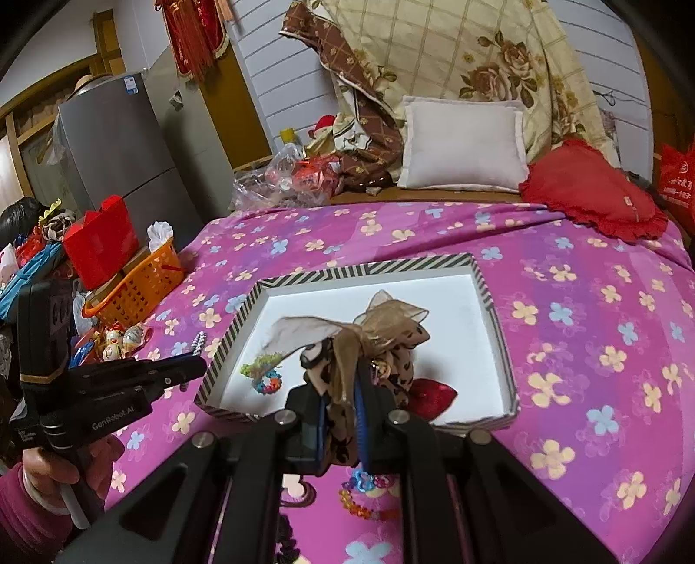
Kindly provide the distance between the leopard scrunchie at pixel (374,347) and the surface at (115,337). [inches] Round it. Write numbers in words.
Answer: twenty-four inches
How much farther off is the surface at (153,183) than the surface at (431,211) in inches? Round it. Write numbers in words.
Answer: twenty-three inches
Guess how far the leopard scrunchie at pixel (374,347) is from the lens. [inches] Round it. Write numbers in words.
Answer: five inches
